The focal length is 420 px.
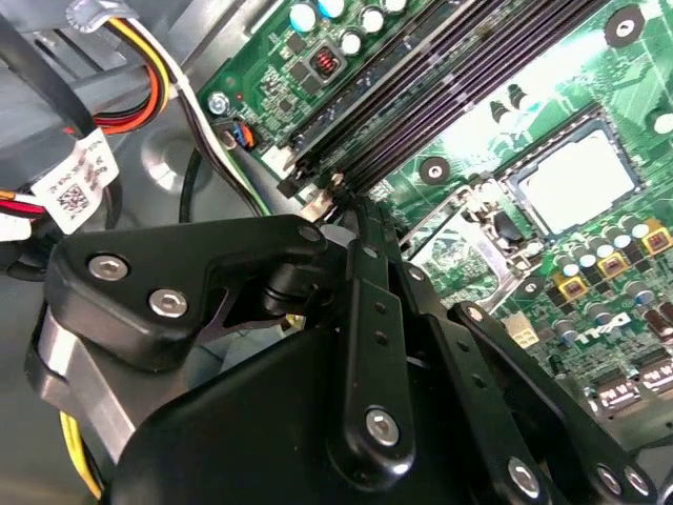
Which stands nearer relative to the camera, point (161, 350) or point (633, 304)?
point (161, 350)

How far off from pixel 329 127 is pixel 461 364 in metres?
0.08

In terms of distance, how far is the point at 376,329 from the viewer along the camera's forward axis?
0.278ft

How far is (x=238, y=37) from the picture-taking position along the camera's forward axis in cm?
14.6

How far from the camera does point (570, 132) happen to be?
5.89 inches

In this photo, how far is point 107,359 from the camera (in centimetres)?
6.9

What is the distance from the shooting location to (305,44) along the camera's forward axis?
13.9 centimetres

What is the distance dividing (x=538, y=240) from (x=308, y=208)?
99mm

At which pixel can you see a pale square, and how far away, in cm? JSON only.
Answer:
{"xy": [573, 184], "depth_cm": 15.7}

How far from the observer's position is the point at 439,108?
0.480ft

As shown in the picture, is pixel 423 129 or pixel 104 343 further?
pixel 423 129

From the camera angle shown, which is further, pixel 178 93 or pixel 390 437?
pixel 178 93

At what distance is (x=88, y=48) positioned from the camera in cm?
14.7

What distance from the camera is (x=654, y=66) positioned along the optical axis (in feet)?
0.46

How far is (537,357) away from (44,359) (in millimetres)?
215

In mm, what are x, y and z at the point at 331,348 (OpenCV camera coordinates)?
(-1, 20, 83)

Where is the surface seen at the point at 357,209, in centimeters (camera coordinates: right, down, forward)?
(0.8, -1.4, 14.9)
